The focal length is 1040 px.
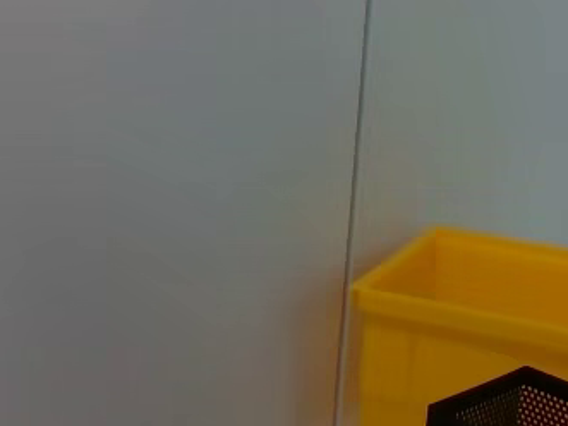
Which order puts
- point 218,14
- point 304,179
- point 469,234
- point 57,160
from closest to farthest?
point 57,160
point 218,14
point 304,179
point 469,234

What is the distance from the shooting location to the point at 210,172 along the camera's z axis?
471 mm

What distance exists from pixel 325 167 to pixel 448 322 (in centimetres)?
10.6

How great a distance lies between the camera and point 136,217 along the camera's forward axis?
0.436 meters

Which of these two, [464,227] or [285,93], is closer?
[285,93]

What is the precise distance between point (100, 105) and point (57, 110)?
0.021 m

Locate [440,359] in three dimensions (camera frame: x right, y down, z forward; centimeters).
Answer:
(7.7, 7.3, 51.6)

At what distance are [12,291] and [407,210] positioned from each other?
302 mm

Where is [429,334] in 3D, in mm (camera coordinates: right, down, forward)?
(72, 60, 514)

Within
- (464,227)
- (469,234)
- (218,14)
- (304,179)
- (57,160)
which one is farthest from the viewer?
(464,227)

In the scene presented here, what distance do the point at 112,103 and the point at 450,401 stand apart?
0.594 feet

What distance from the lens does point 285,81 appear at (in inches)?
19.83

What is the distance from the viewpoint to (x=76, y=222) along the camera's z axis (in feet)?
1.341

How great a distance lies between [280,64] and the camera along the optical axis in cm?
49.7

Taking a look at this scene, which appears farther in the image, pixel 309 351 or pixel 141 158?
pixel 309 351

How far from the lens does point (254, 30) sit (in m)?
0.475

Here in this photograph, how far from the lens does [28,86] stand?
1.234 feet

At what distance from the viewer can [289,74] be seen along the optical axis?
0.505 m

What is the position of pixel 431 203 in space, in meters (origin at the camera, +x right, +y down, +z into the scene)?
(0.094, -0.006, 0.659)

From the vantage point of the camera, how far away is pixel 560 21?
0.772 meters

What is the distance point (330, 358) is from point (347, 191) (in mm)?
97

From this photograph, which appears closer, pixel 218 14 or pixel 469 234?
pixel 218 14

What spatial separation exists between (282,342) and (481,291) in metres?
0.146
